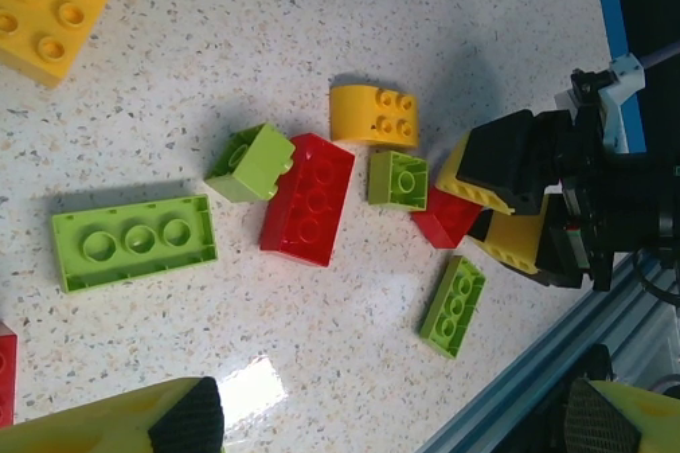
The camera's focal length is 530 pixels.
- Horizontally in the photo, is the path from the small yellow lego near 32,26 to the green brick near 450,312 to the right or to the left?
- right
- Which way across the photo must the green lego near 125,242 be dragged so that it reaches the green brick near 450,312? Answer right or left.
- right
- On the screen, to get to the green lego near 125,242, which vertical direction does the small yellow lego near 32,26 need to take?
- down
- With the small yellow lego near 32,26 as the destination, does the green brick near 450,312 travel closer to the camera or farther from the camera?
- closer
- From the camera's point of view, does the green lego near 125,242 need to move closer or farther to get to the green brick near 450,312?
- farther
